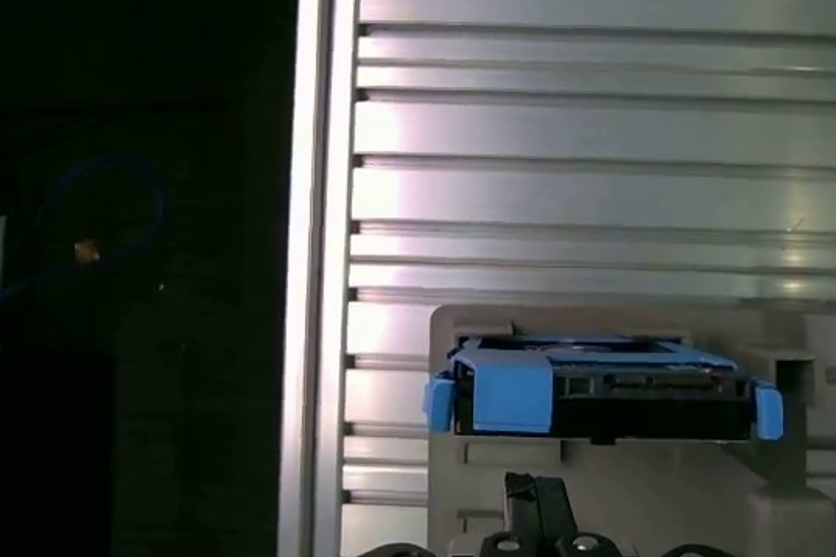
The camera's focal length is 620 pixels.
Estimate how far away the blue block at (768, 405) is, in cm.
19.2
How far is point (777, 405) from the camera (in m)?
0.197
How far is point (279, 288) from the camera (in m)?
1.155
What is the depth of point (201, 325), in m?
1.160
